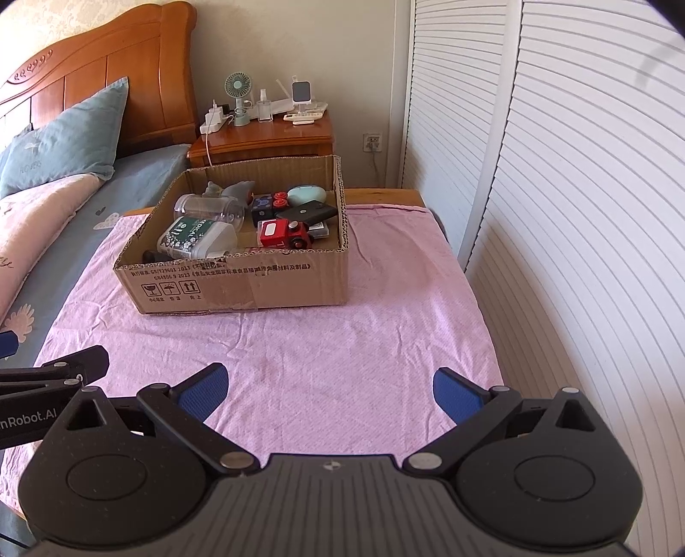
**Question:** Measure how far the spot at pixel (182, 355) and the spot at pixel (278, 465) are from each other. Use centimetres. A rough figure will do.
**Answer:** 29 centimetres

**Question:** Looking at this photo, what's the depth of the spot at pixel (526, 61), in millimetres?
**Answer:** 350 millimetres

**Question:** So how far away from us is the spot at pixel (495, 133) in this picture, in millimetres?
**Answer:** 509 millimetres

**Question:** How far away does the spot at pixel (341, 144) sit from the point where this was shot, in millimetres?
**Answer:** 1305 millimetres

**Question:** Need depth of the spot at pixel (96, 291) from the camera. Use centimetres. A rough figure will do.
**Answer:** 37 centimetres

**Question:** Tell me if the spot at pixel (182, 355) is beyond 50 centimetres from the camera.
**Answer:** No

